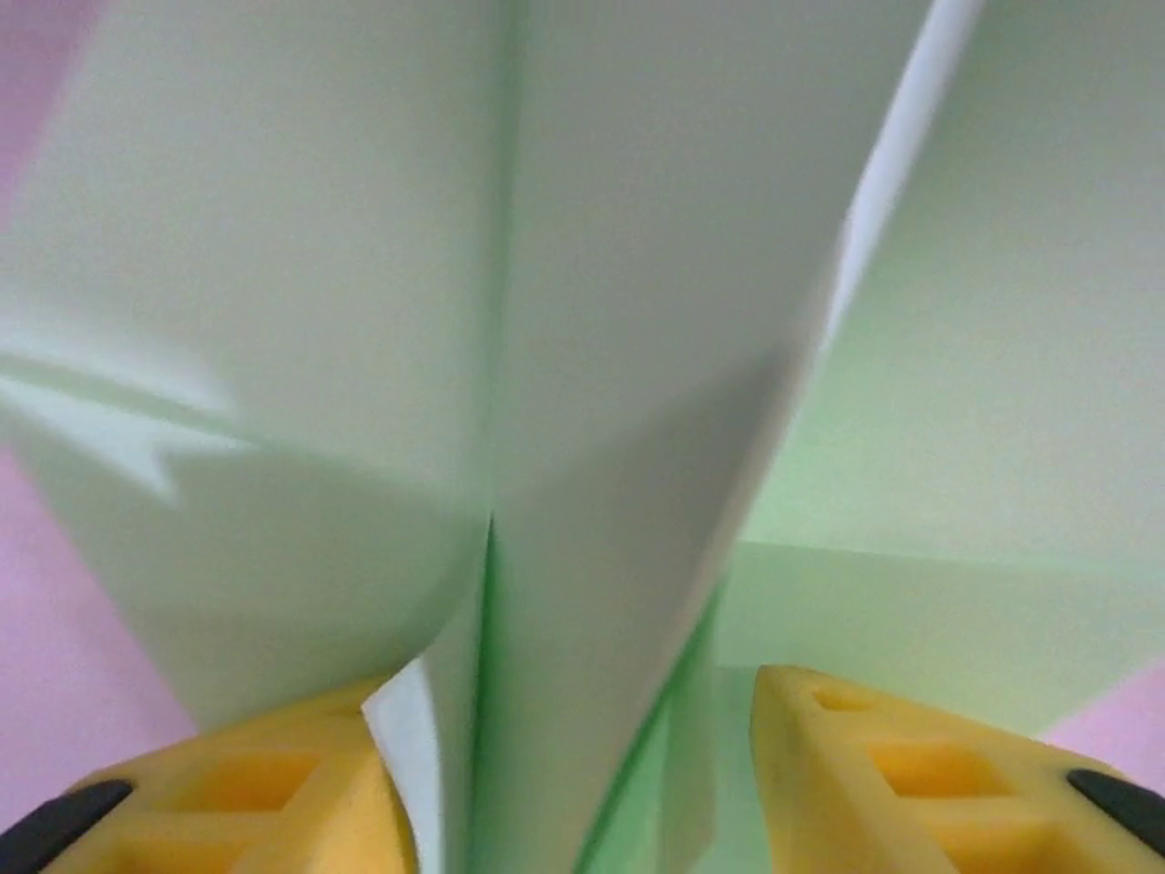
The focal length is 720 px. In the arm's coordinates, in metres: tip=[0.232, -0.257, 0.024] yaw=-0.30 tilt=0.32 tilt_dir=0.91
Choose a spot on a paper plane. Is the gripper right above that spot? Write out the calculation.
Paper plane: at (619, 365)
Spot straight below the gripper: (589, 677)
Offset right in the picture ≈ 0.005 m
Offset up in the picture ≈ 0.044 m
Picture right, in the arm's axes = (cos(yaw), sin(yaw)) = (cos(-0.30), sin(-0.30)) = (0.955, -0.296)
Picture up, in the arm's axes = (-sin(yaw), cos(yaw)) = (0.296, 0.955)
Move = offset right × picture right + offset up × picture up = 0.005 × (0.955, -0.296) + 0.044 × (0.296, 0.955) = (0.018, 0.041) m
Target = tip + move = (0.232, -0.257) + (0.018, 0.041) = (0.250, -0.216) m
Distance to move = √(0.018² + 0.041²) = 0.045 m
Lined up (within 0.02 m)? 0.045 ≥ 0.02, so no
